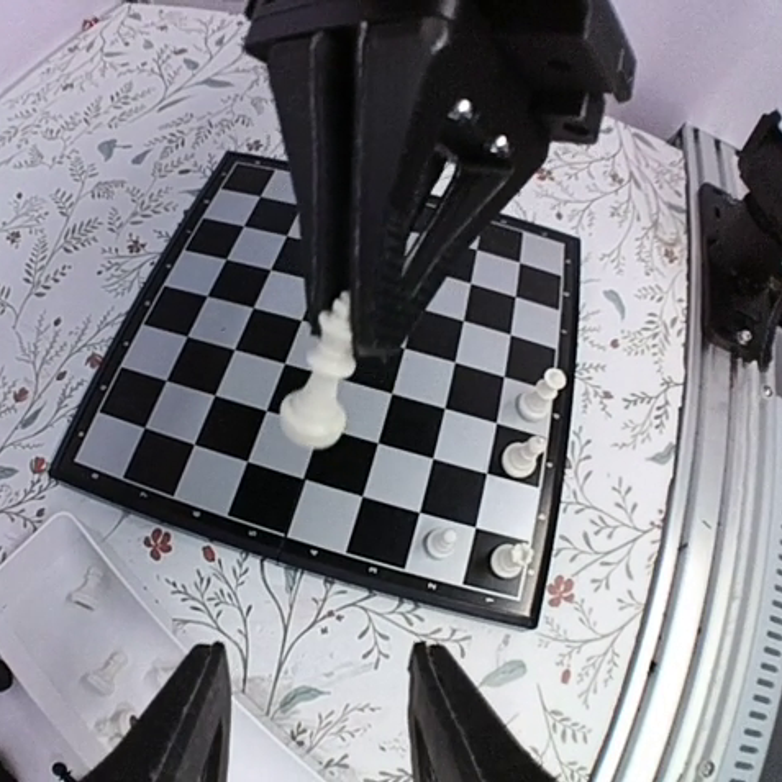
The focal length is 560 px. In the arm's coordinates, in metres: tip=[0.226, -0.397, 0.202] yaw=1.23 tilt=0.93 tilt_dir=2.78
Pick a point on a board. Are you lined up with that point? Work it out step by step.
Board: pixel (223, 377)
Spot straight below the gripper: (310, 662)
Error right in the image ≈ -0.050 m
Error up in the image ≈ 0.157 m
Image right, in the arm's axes = (cos(yaw), sin(yaw)) = (cos(1.23), sin(1.23)) = (0.334, 0.942)
Image up, in the arm's axes = (-sin(yaw), cos(yaw)) = (-0.942, 0.334)
Move = error right * image right + error up * image up = -0.050 * (0.334, 0.942) + 0.157 * (-0.942, 0.334) = (-0.165, 0.005) m
New position = tip + move = (0.226, -0.397) + (-0.165, 0.005) = (0.061, -0.392) m
Distance to move = sqrt((-0.165)^2 + 0.005^2) = 0.165 m
Lined up (within 0.02 m)? 0.165 >= 0.02, so no
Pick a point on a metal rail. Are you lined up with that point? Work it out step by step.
Metal rail: pixel (733, 491)
Spot straight below the gripper: (310, 662)
Error right in the image ≈ 0.288 m
Error up in the image ≈ 0.081 m
Image right, in the arm's axes = (cos(yaw), sin(yaw)) = (cos(1.23), sin(1.23)) = (0.334, 0.942)
Image up, in the arm's axes = (-sin(yaw), cos(yaw)) = (-0.942, 0.334)
Move = error right * image right + error up * image up = 0.288 * (0.334, 0.942) + 0.081 * (-0.942, 0.334) = (0.020, 0.298) m
New position = tip + move = (0.226, -0.397) + (0.020, 0.298) = (0.246, -0.099) m
Distance to move = sqrt(0.020^2 + 0.298^2) = 0.299 m
Lined up (within 0.02 m)? 0.299 >= 0.02, so no
